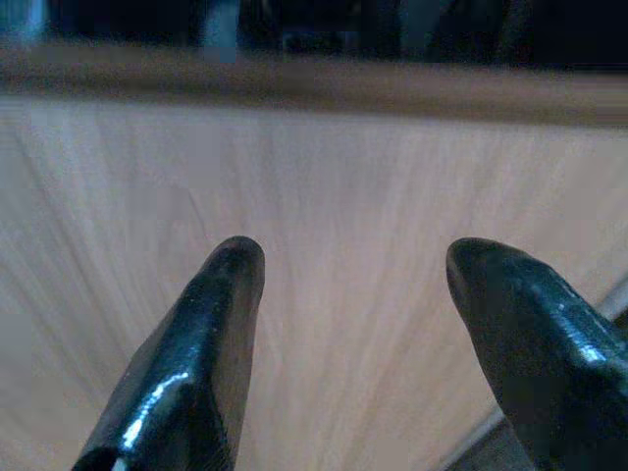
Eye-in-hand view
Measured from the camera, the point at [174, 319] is 6cm away.
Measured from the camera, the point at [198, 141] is 18cm away.
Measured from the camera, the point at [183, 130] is 18cm away.
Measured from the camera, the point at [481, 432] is 44cm away.
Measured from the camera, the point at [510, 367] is 7cm away.
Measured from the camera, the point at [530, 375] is 7cm away.
